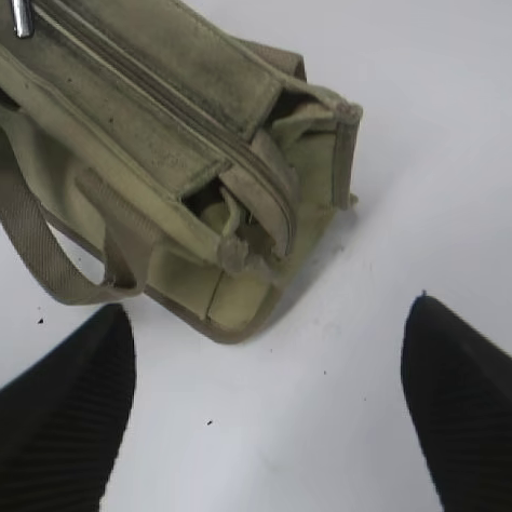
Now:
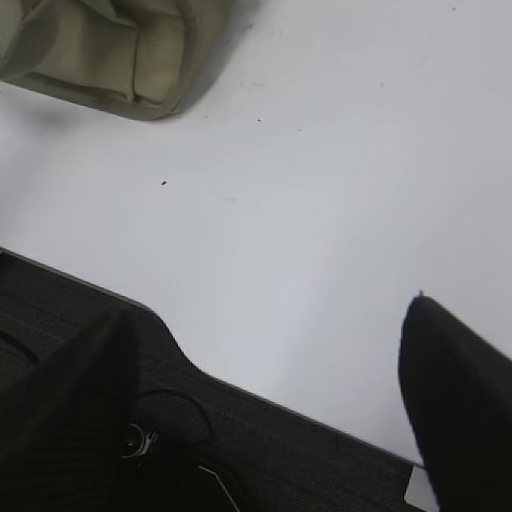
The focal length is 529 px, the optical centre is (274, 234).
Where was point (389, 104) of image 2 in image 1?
hidden
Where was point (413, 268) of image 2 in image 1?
out of view
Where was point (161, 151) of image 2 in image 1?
[221, 380]
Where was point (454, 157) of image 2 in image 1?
hidden
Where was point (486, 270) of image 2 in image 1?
out of view
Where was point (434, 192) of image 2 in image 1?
hidden
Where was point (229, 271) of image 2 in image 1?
out of view
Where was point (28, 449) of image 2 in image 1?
on the gripper
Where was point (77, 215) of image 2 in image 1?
hidden
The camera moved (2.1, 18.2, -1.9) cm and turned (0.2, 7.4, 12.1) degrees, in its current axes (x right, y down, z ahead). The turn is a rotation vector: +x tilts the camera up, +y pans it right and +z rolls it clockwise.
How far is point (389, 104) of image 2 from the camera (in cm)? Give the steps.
Same point in image 1: hidden, so can't triangulate
Depth ≈ 40.7 cm
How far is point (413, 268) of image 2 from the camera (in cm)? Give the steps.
Same point in image 1: out of view, so can't triangulate
Depth ≈ 35.2 cm
